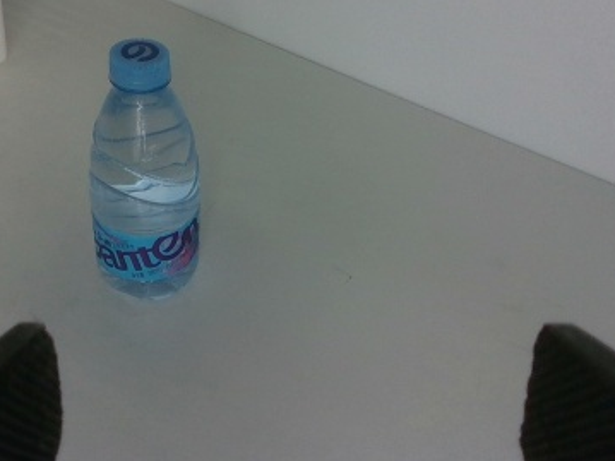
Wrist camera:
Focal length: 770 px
Question: Find: distance between gripper tips and the bottle at 144,165. A rough figure will do.
Answer: about 30 centimetres

